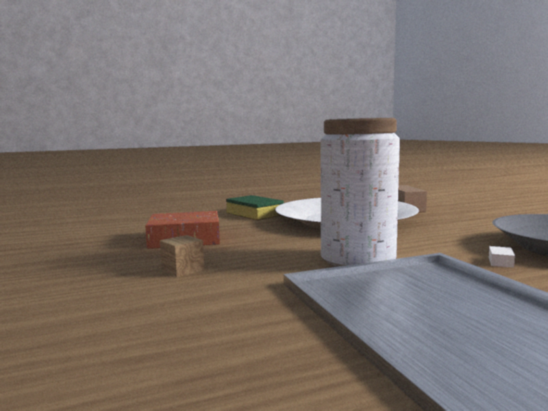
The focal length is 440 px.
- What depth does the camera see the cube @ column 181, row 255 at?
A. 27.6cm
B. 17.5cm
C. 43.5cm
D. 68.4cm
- C
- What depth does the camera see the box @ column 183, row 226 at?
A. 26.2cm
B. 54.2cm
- B
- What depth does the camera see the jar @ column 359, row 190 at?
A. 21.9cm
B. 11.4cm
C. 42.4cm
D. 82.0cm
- C
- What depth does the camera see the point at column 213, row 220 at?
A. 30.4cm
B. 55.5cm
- B
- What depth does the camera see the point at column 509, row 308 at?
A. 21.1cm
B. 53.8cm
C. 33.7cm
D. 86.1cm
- C
